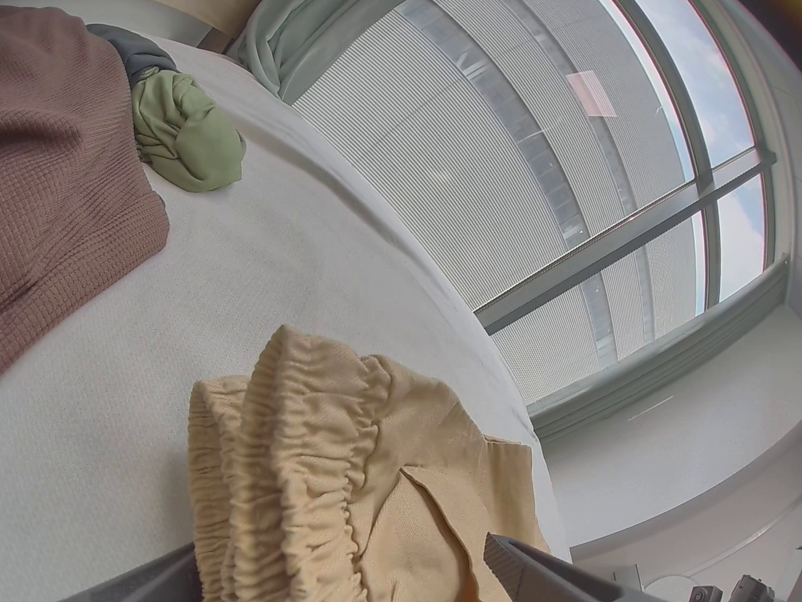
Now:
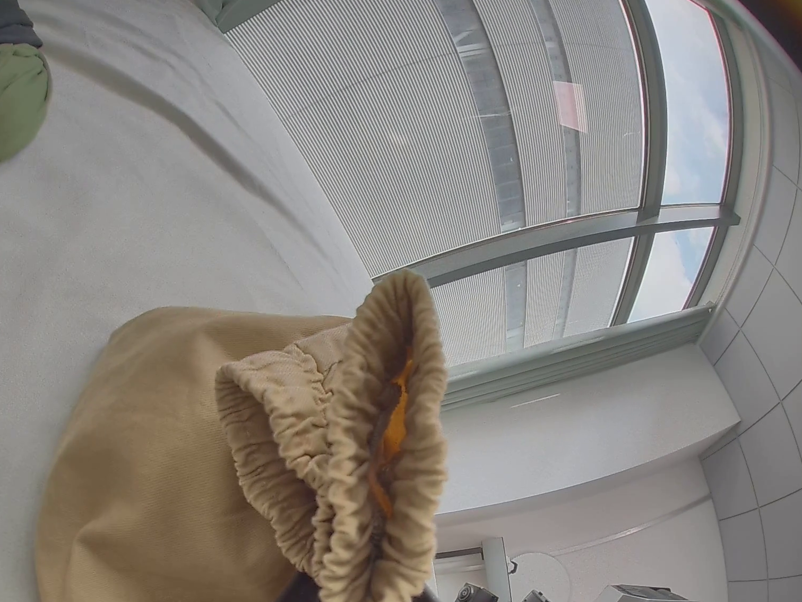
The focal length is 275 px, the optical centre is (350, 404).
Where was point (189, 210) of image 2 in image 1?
[368, 266]
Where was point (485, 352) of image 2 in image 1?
[589, 367]
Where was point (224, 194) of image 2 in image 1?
[377, 252]
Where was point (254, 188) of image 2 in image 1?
[387, 247]
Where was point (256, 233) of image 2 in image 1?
[407, 285]
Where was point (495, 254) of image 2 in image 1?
[577, 266]
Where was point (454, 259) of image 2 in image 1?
[540, 281]
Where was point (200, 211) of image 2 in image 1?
[374, 267]
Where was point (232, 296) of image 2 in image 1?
[422, 339]
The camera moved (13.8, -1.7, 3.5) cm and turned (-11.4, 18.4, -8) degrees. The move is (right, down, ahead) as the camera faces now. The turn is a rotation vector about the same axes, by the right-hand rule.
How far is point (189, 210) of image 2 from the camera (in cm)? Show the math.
In image 1: (368, 266)
Lens distortion: too large to triangulate
Depth: about 24.7 cm
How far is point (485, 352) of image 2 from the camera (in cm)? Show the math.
In image 1: (589, 367)
Lens distortion: too large to triangulate
Depth: about 166.3 cm
